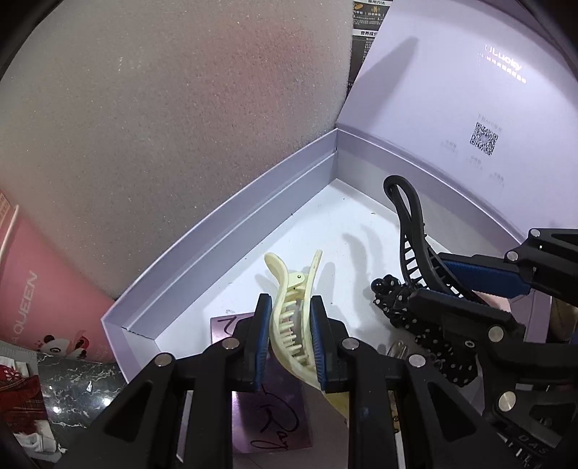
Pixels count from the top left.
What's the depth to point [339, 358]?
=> 0.074 meters, roughly.
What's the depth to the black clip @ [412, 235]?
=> 0.100 meters, roughly.
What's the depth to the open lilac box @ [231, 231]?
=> 0.143 meters, roughly.
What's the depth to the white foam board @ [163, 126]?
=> 0.094 meters, roughly.
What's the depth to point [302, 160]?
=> 0.155 meters, roughly.
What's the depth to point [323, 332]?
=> 0.086 meters, roughly.
